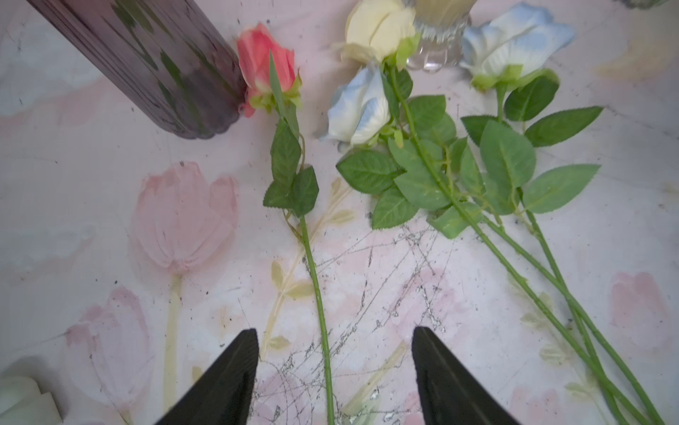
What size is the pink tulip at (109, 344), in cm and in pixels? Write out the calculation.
Actual size ≈ 9.2 cm
Edges: (82, 317), (148, 383)
Size in pixels = √((148 - 82)² + (383 - 317)²) = 93 px
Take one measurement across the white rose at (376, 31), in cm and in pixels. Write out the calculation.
Actual size ≈ 6.8 cm
Edges: (345, 31), (415, 31)
Size in pixels = 415 - 345 = 70 px
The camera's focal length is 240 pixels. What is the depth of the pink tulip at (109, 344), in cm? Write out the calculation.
Depth = focal length × actual size / size in pixels = 240 × 9.2 / 93 = 23.7 cm
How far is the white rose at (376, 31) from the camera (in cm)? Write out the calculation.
Depth = focal length × actual size / size in pixels = 240 × 6.8 / 70 = 23.3 cm
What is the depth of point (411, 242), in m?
0.239
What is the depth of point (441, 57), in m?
0.255
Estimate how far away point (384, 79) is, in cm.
20.9
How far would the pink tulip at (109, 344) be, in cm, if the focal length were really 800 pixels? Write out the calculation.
Depth = focal length × actual size / size in pixels = 800 × 9.2 / 93 = 79.1 cm
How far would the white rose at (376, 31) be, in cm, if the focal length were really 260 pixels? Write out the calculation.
Depth = focal length × actual size / size in pixels = 260 × 6.8 / 70 = 25.3 cm
